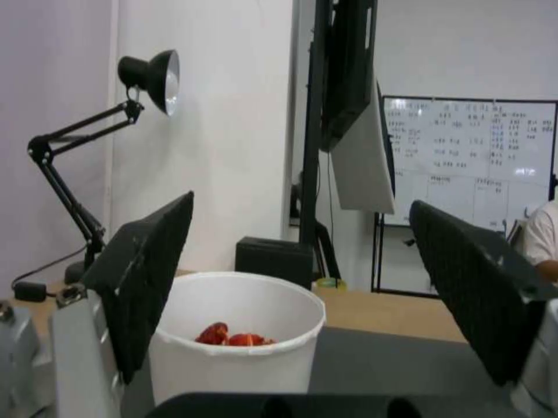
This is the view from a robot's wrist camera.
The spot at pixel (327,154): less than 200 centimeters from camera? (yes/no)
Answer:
No
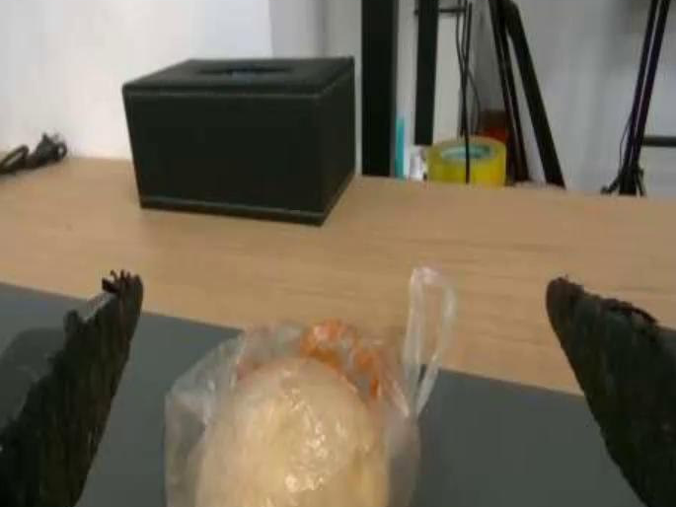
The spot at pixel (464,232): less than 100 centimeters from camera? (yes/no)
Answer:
Yes
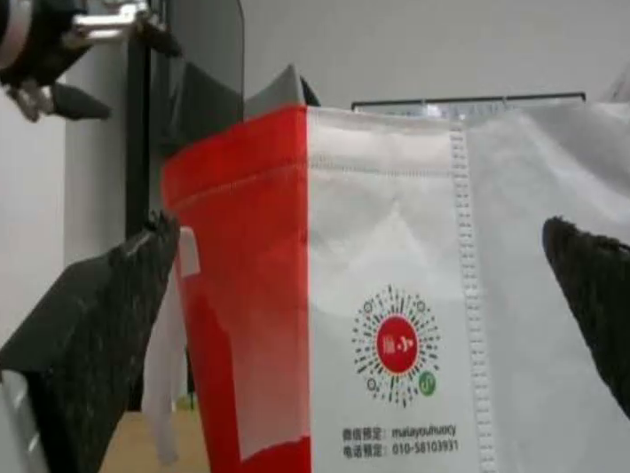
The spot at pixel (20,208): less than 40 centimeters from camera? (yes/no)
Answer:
No
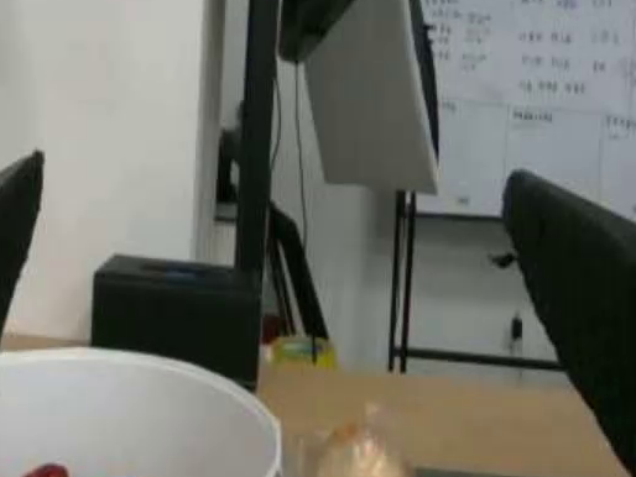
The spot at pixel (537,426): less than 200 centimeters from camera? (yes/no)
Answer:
Yes
